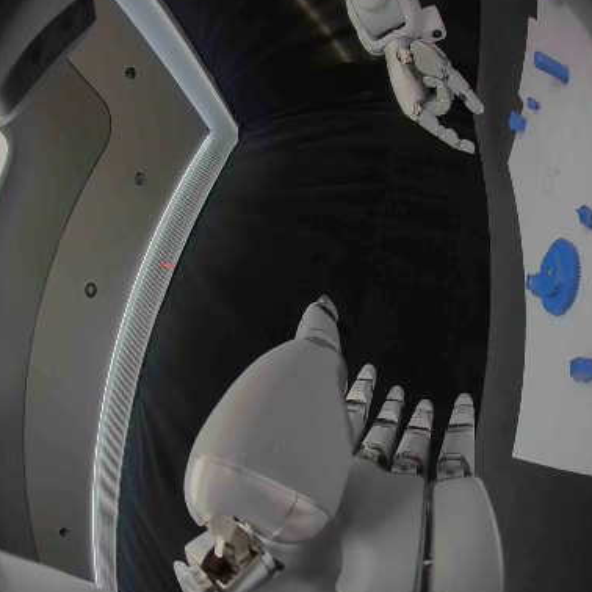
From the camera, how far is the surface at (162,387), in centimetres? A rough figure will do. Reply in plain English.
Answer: From where the picture was taken, the surface at (162,387) is about 99 cm away.
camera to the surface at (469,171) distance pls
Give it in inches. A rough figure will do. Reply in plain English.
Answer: From where the picture was taken, the surface at (469,171) is about 26 in away.
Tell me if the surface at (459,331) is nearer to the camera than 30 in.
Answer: yep
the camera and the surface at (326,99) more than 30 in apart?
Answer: yep
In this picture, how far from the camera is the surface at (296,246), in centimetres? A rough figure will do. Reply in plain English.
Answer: Measured from the camera, the surface at (296,246) is 88 cm away.
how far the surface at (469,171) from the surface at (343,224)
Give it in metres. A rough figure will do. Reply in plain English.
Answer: Between the surface at (469,171) and the surface at (343,224), the distance is 0.58 m.
